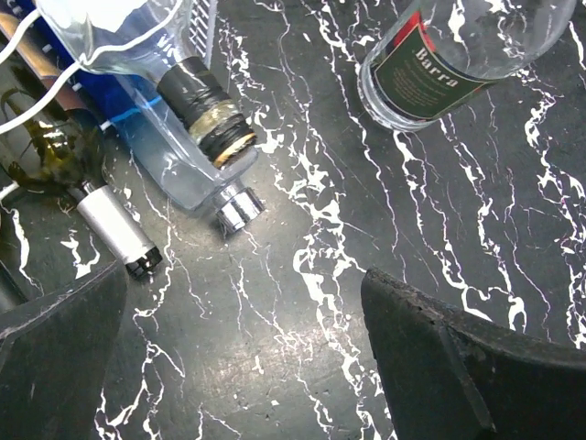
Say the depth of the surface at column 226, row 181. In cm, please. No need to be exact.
about 29cm
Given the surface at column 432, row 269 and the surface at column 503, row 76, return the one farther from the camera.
the surface at column 432, row 269
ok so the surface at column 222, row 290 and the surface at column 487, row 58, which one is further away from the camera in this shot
the surface at column 222, row 290
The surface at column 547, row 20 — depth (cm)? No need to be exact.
about 27cm
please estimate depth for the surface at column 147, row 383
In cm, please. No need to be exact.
about 31cm
